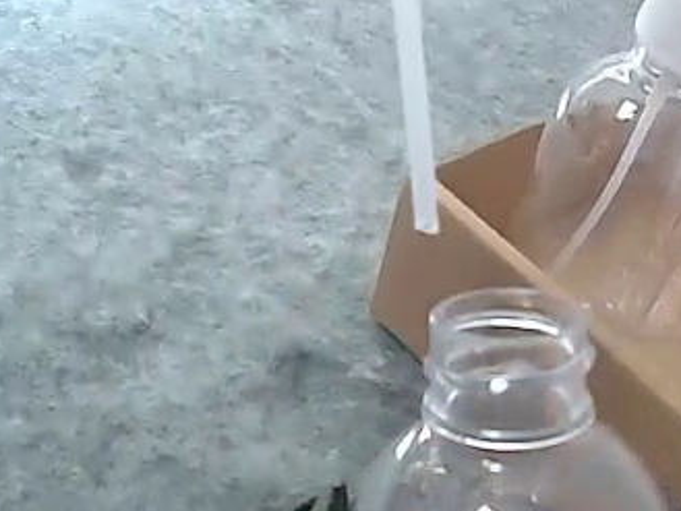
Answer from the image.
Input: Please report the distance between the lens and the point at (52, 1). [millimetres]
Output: 367 mm
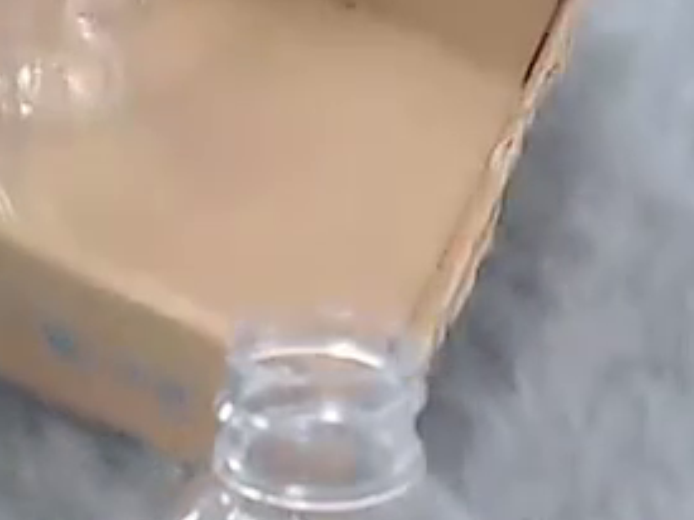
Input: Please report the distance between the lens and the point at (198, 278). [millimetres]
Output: 273 mm
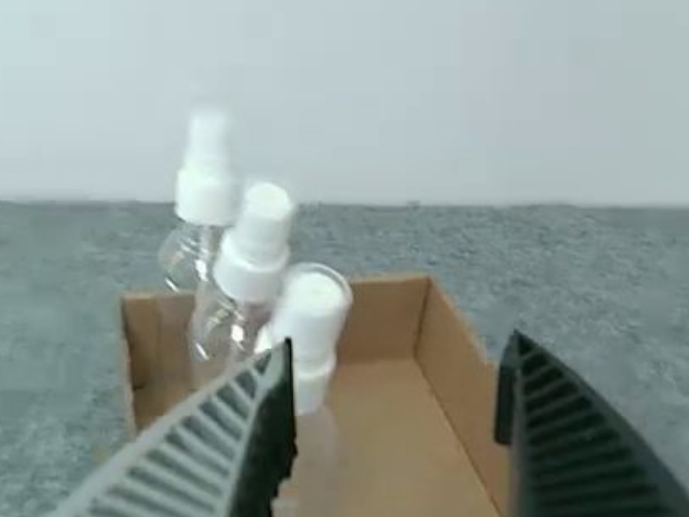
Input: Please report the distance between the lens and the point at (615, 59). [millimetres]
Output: 545 mm
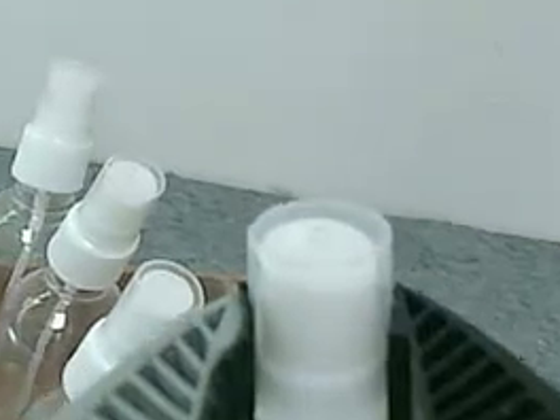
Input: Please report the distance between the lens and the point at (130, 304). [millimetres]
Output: 244 mm
